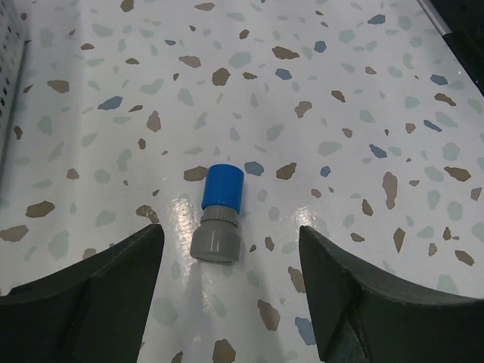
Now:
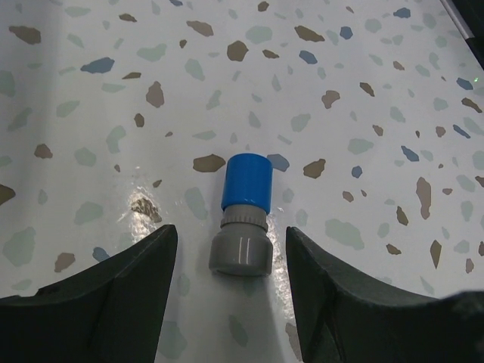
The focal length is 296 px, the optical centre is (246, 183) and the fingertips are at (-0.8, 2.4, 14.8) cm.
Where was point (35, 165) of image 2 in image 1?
[67, 185]
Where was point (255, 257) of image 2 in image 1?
[224, 247]
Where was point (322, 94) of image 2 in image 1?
[295, 106]
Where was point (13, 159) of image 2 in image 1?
[52, 181]
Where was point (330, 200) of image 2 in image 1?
[300, 197]
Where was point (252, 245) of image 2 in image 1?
[222, 237]
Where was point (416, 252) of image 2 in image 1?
[379, 239]
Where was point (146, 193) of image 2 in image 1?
[147, 201]
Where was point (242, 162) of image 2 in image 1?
[218, 172]
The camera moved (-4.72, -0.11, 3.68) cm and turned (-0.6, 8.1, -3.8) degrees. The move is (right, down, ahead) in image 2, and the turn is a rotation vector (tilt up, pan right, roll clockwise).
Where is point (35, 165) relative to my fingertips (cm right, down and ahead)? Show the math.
In image 1: (67, 185)
Lens distortion: small
Corrected for the turn = (67, 185) rotated by (0.6, -8.1, 3.8) degrees = (4, 167)
Parallax in x = 4 - 35 = -31 px
Pixels from centre = 4 - 246 = -242 px
Depth = (focal length × move right - pixels from centre × move ahead) / parallax = (296 × (-4.72) - (-242) × 3.68) / (-31) = (-1397.12 - (-890.56)) / (-31) = -506.56 / (-31) = 16.3 cm
Right of the camera ≈ -11.8 cm
Down from the camera ≈ -1.0 cm
From the fingertips = (right, down, depth) - fingertips = (-11.8, -1.0, 16.3) - (-0.8, 2.4, 14.8) = (-11.0, -3.4, 1.5) cm
Between the fingers? no
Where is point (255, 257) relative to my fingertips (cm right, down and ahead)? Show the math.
In image 1: (224, 247)
Lens distortion: small
Corrected for the turn = (224, 247) rotated by (0.6, -8.1, 3.8) degrees = (177, 242)
Parallax in x = 177 - 255 = -78 px
Pixels from centre = 177 - 246 = -69 px
Depth = (focal length × move right - pixels from centre × move ahead) / parallax = (296 × (-4.72) - (-69) × 3.68) / (-78) = (-1397.12 - (-253.92)) / (-78) = -1143.2 / (-78) = 14.7 cm
Right of the camera = (x - centre x) × depth / focal length = (255 - 246) × 14.7 / 296 = 0.4 cm
Down from the camera = (y - centre y) × depth / focal length = (257 - 183) × 14.7 / 296 = 3.7 cm
From the fingertips = (right, down, depth) - fingertips = (0.4, 3.7, 14.7) - (-0.8, 2.4, 14.8) = (1.2, 1.3, -0.1) cm
Between the fingers? yes
